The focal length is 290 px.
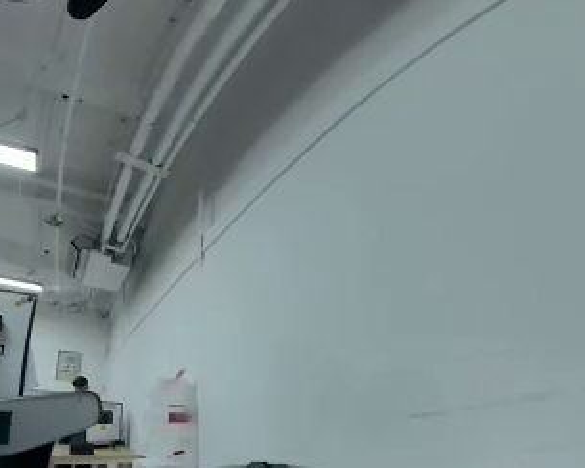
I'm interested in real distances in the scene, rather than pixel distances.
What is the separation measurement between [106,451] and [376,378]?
2477 mm

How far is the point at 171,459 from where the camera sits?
1.063 meters

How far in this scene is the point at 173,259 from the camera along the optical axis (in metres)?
2.206

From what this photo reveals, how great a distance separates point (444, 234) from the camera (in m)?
0.697

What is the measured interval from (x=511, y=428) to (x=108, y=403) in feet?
9.928

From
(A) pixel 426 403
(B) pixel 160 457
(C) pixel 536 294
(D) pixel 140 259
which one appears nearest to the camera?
(C) pixel 536 294

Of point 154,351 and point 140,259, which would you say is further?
point 140,259

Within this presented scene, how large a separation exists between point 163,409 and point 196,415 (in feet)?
0.606

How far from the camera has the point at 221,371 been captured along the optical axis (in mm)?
1226

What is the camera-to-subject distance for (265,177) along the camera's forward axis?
4.770ft

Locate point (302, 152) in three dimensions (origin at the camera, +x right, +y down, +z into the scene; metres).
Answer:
(0.042, -0.347, 1.280)

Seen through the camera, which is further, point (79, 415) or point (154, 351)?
point (154, 351)

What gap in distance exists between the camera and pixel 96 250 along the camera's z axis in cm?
275.4

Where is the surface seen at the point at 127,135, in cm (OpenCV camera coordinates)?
(-148.1, -98.8, 253.8)

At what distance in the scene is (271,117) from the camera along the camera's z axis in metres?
1.690

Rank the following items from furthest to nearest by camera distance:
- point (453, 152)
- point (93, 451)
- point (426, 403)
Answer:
point (93, 451)
point (453, 152)
point (426, 403)

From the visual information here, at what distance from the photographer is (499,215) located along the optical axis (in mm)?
608

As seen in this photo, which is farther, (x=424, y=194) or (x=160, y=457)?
(x=160, y=457)

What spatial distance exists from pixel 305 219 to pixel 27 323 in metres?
1.415

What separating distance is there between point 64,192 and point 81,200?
209 millimetres

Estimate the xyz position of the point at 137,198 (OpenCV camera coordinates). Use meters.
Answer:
(-1.148, -0.314, 2.076)

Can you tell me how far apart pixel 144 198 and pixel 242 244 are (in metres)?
1.143

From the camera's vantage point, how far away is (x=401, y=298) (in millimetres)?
716
